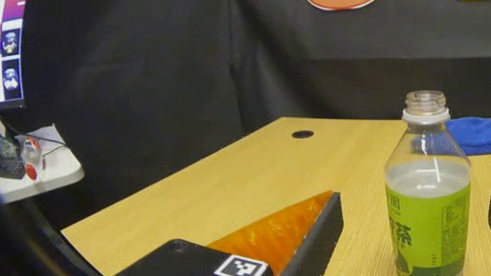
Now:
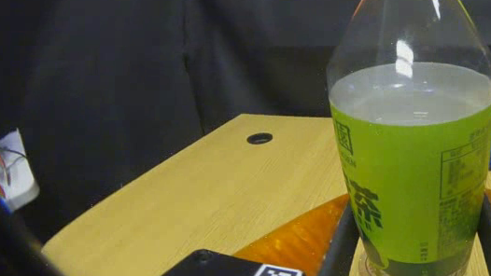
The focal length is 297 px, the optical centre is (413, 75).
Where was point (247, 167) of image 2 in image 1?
[296, 153]
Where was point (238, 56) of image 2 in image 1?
[281, 66]
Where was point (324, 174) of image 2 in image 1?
[361, 156]
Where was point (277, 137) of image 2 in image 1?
[315, 135]
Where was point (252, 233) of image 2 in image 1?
[307, 195]
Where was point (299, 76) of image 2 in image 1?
[335, 85]
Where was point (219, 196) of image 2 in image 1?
[275, 172]
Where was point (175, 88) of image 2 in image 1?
[221, 92]
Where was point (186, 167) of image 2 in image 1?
[239, 154]
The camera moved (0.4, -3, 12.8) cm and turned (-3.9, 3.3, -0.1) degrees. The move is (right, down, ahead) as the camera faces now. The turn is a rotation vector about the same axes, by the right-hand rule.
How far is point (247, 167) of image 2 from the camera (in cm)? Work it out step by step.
In image 1: (296, 153)
Lens distortion: too large to triangulate
Depth by eye ≈ 39.9 cm
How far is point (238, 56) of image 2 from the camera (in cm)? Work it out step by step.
In image 1: (281, 66)
Lens distortion: too large to triangulate
Depth by eye ≈ 63.0 cm
